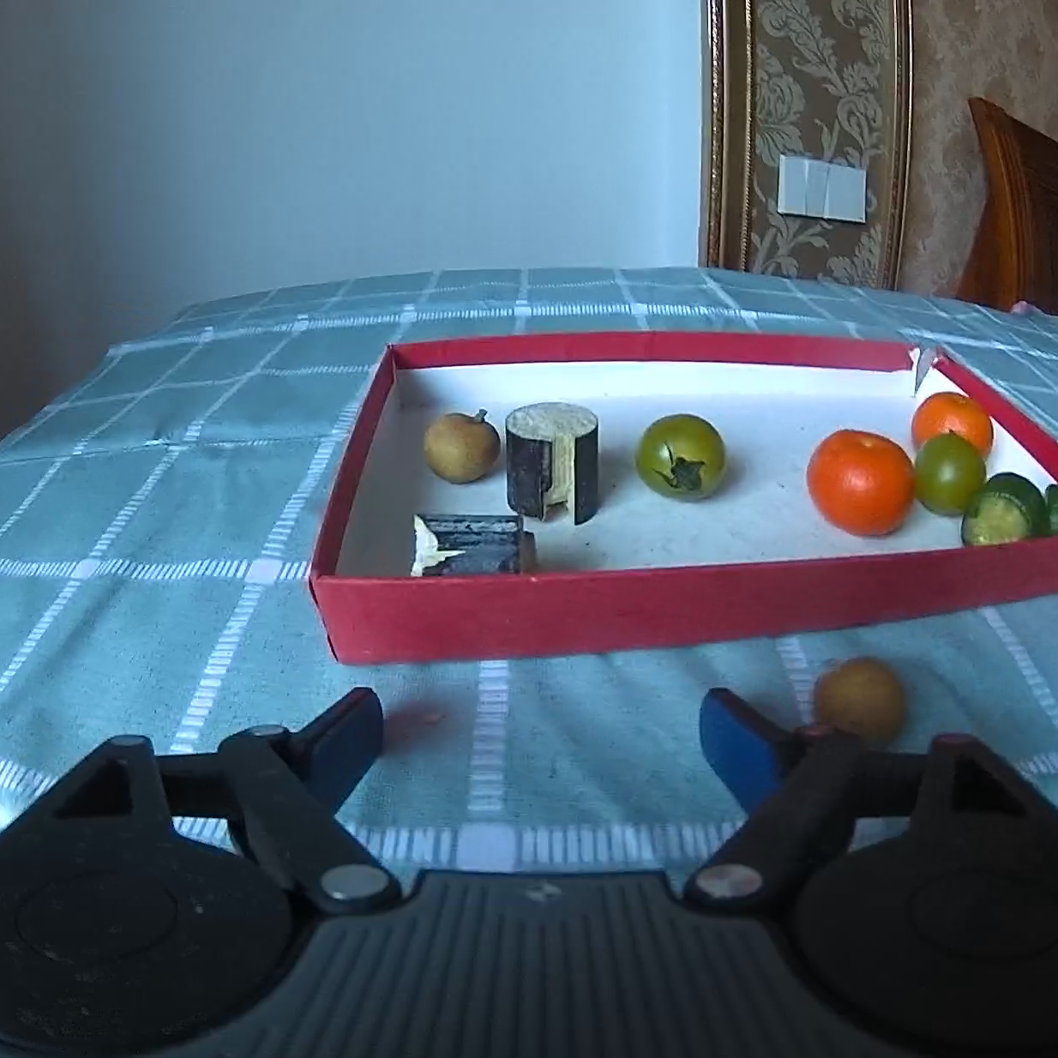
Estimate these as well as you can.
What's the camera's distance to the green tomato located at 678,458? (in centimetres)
I'd say 22.7 cm.
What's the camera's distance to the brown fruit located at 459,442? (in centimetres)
I'd say 24.6 cm.
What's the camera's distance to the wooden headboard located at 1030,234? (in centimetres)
I'd say 83.7 cm.
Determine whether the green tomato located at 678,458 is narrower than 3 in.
yes
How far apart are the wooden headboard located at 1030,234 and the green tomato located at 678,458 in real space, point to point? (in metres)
About 1.200 m.
